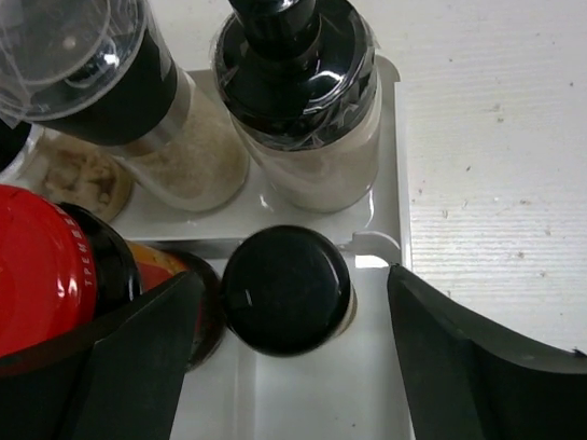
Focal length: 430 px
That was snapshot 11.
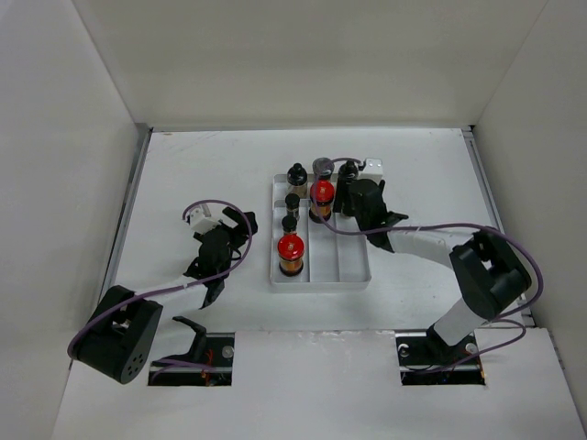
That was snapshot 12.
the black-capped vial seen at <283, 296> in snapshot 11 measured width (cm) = 4.0
